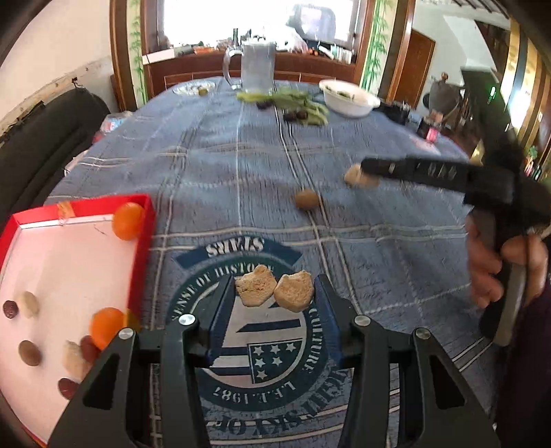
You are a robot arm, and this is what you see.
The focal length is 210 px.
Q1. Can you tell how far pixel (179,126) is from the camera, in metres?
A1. Estimated at 0.315 metres.

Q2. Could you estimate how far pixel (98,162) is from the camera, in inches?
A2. Roughly 9.3 inches from the viewpoint.

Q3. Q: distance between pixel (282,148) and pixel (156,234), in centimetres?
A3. Roughly 19.9 centimetres.

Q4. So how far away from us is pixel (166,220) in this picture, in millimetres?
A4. Around 186 millimetres.

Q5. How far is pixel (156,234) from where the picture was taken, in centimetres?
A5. It's roughly 17.5 centimetres from the lens.

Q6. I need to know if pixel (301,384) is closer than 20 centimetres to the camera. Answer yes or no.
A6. yes

